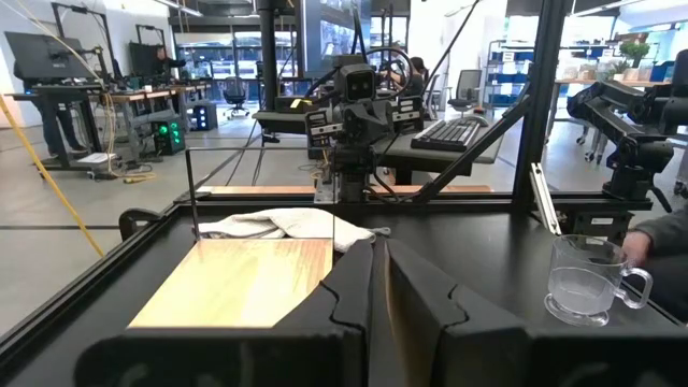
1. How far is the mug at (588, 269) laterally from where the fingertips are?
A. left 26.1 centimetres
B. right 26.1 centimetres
B.
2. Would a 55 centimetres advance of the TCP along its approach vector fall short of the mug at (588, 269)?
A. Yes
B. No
B.
